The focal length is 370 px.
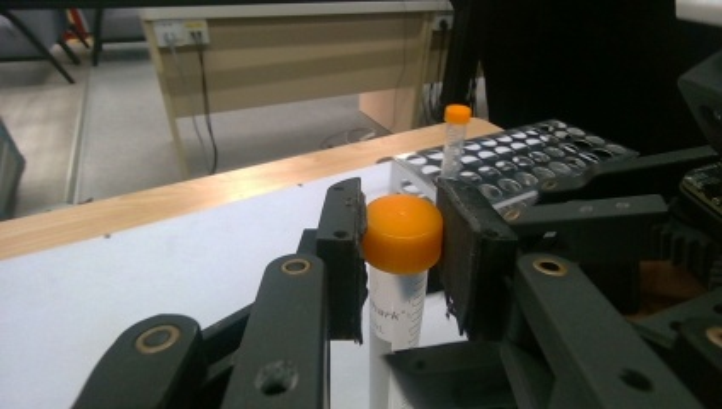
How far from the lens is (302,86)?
1.571m

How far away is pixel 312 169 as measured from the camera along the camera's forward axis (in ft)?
1.665

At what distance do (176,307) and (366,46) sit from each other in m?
1.533

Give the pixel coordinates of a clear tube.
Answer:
(392, 321)

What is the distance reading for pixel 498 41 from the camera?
1.391 m

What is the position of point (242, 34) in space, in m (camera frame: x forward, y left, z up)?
(1.370, 0.439, 0.631)

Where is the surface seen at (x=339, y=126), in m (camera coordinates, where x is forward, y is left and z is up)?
(2.258, 0.127, 0.472)

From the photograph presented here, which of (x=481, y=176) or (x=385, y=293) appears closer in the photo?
(x=385, y=293)

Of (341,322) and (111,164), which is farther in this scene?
(111,164)

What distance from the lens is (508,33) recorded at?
1332 mm

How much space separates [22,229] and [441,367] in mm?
473

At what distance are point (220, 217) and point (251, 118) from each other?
6.794 feet

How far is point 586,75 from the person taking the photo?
1.085m

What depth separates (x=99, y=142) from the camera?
198.6 cm

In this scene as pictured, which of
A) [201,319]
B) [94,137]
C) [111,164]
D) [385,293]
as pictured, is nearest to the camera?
[385,293]

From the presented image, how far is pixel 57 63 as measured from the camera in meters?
2.730

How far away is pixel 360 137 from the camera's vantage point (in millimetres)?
2147

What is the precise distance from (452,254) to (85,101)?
3.100 m
